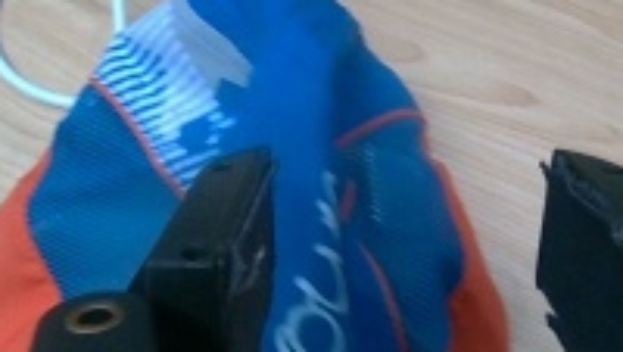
Estimate the true distance between point 487,79 and point 615,350. Approximately 208 millimetres.
Identify whichever of point 263,172 and point 546,129 lies farther from the camera. Point 546,129.
Which of point 35,73 and point 615,350 is at the front, depth-wise? It's point 615,350.
Determine whether point 596,57 is located at a distance greater than 650 millimetres from the camera. no
